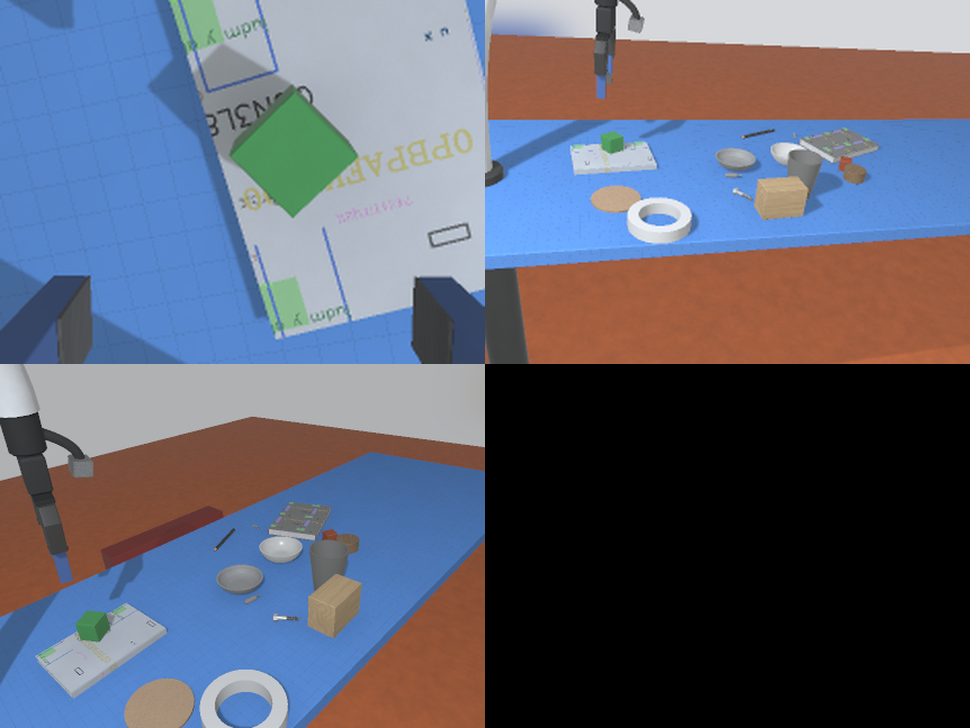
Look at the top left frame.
What's the depth to the point at x=91, y=161?
29.3 cm
Distance of the block at x=293, y=151 from the lens?
23.8 cm
Could you estimate how far the book at x=383, y=87 is from the camera?
26.6 cm
What's the range from the camera to the point at x=266, y=23?
26.2 cm
